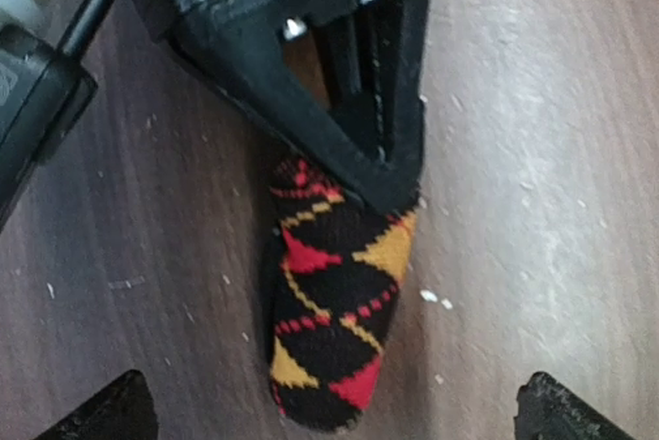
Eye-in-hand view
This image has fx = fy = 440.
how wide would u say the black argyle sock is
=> 3.7 cm
